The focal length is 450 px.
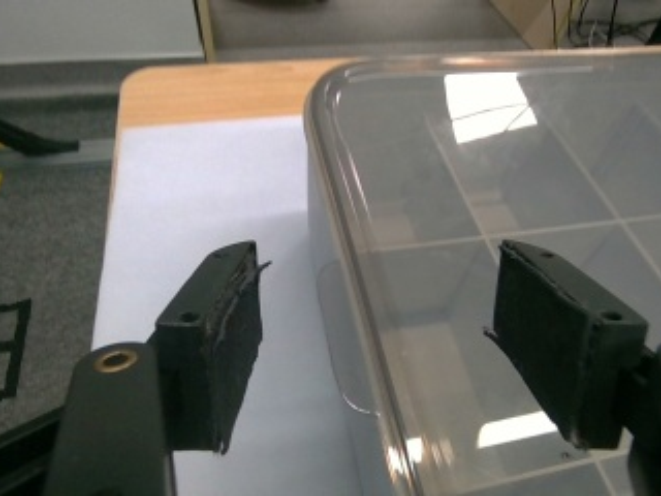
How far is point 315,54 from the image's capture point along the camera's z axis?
1.441m

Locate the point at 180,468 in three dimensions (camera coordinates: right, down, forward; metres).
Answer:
(-0.055, 0.081, 0.165)

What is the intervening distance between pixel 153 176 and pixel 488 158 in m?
0.178

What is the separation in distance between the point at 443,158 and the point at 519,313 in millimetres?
106

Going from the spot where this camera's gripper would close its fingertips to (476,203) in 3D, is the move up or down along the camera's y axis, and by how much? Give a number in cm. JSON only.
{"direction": "up", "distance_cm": 2.5}

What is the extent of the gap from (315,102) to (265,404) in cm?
12.1

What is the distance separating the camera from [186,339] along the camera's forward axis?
0.068 meters

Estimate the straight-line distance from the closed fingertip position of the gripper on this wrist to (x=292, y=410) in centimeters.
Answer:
9.2

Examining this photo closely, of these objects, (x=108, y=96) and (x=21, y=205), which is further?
(x=108, y=96)

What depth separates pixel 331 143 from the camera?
157mm

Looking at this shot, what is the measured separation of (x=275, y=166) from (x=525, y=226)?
0.146 meters

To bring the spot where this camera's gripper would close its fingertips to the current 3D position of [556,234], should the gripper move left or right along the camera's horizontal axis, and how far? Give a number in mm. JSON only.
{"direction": "right", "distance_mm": 78}

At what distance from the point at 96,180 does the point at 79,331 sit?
0.398m

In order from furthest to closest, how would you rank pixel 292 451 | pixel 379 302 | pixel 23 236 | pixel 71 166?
pixel 71 166 > pixel 23 236 > pixel 292 451 > pixel 379 302

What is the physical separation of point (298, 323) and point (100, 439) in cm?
15.3

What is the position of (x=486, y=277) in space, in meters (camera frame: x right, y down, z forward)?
(0.056, 0.011, 0.159)

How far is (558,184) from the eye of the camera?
188 mm

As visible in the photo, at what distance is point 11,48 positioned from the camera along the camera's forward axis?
3.734ft

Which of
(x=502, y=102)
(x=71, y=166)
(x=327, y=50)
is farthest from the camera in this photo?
(x=327, y=50)

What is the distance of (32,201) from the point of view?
1.021m

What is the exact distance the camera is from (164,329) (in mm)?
68

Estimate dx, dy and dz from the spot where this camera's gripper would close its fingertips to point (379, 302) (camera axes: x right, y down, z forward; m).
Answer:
(0.003, 0.007, 0.006)

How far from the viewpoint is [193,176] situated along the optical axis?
0.836 ft

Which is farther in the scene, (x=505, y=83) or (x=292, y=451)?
(x=505, y=83)

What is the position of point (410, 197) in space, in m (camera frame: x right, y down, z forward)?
(0.031, -0.020, 0.173)

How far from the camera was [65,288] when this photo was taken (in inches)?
35.49

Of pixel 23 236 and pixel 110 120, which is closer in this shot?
pixel 23 236
